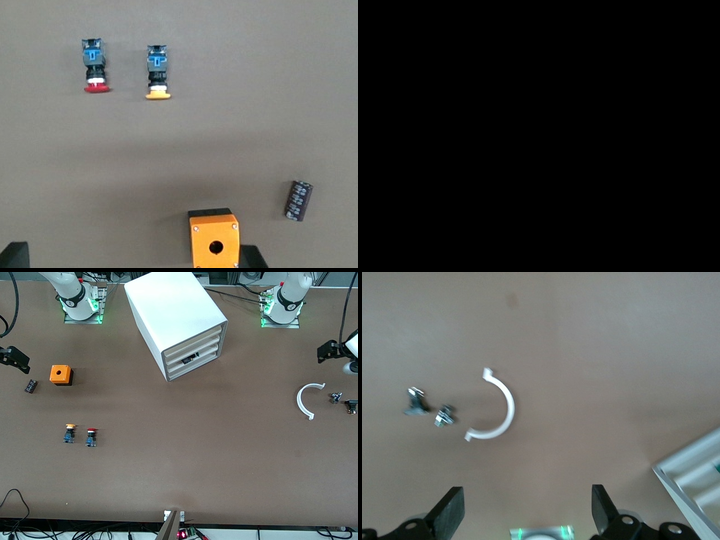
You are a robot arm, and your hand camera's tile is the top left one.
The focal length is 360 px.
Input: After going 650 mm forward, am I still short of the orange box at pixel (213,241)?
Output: no
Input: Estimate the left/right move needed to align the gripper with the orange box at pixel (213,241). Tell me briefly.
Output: Roughly 96 mm to the right for the orange box at pixel (213,241).
